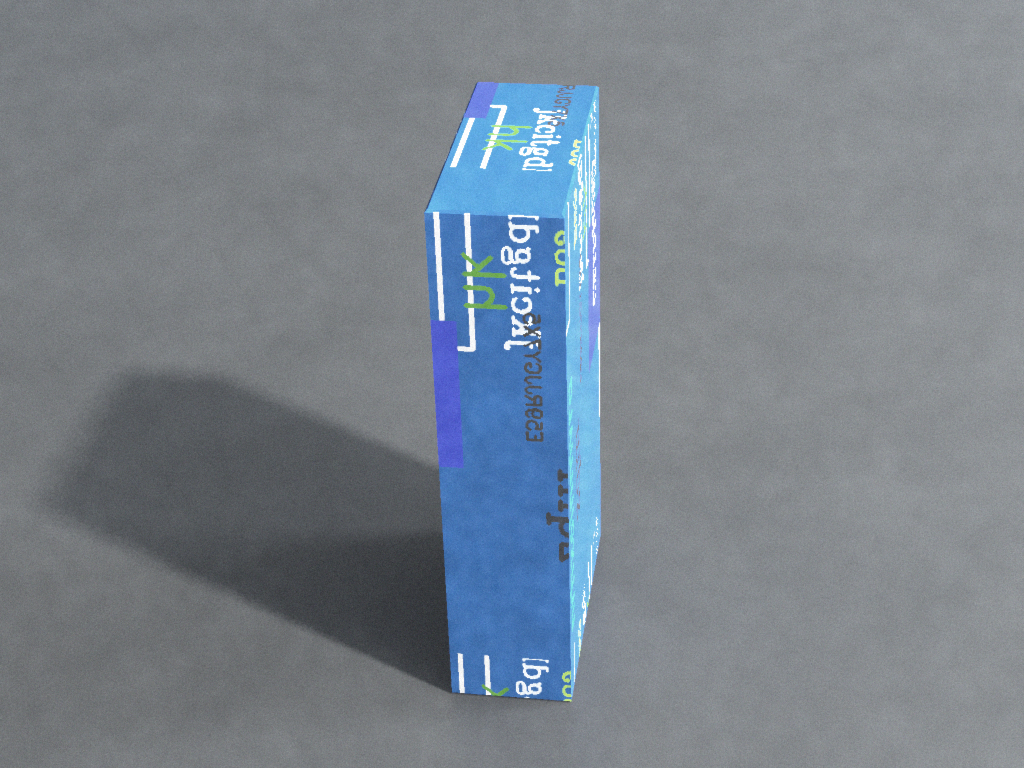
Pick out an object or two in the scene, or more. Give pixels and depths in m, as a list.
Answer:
- box (518,383): 0.552 m

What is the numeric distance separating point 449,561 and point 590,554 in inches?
3.10

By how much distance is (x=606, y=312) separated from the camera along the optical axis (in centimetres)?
82.8

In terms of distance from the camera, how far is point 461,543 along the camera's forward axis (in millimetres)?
586

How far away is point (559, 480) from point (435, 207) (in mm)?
95

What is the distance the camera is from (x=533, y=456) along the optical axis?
0.565 metres

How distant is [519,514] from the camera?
1.892 ft

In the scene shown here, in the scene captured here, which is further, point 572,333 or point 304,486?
point 304,486

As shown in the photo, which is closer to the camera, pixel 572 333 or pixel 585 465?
pixel 572 333

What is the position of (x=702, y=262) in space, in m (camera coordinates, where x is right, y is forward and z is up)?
(0.087, 0.864, 0.055)

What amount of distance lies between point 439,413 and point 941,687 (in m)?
0.192

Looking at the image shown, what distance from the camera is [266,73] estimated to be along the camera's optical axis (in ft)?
3.496

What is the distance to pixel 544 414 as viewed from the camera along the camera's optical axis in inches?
21.89

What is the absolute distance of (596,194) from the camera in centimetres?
60.7

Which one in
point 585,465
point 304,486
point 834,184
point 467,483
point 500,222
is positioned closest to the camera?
point 500,222

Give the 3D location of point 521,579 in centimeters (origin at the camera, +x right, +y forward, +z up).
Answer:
(0.3, 59.0, -6.1)

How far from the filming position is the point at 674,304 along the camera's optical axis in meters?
0.832

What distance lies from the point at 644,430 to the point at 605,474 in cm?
3.4
